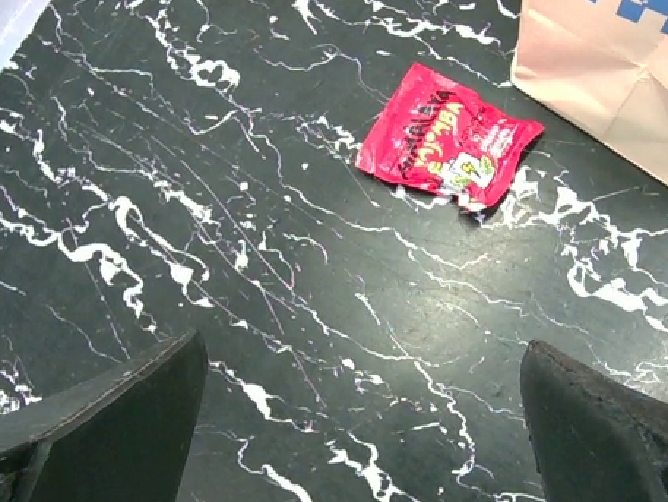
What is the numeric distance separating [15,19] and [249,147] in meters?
0.254

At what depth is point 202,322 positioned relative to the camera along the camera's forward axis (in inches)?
16.59

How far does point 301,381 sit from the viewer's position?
0.395m

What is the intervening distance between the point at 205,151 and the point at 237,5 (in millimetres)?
123

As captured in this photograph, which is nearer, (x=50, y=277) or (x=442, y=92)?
(x=442, y=92)

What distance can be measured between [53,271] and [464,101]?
0.339m

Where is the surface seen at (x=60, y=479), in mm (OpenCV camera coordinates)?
(-39, 33, 82)

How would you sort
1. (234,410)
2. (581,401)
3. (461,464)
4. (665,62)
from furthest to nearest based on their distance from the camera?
(234,410) → (461,464) → (665,62) → (581,401)

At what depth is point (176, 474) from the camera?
0.426 feet

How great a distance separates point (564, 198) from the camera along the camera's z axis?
1.232 ft

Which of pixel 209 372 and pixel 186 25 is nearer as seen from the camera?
pixel 209 372

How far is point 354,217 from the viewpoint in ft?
1.343

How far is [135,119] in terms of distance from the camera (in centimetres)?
47.2

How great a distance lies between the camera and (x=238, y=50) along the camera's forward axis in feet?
1.512

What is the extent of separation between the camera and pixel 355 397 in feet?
1.256

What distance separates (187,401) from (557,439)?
8.5 cm

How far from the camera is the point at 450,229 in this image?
1.281 ft

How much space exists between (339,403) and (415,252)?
0.115m

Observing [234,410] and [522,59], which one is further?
[234,410]

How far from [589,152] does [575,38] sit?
0.282 feet

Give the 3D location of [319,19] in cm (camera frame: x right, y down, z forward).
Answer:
(-1.1, -17.7, 44.9)

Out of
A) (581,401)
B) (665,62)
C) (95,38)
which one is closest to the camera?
(581,401)

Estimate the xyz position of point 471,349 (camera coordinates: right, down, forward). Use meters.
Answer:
(0.091, 0.064, 0.371)
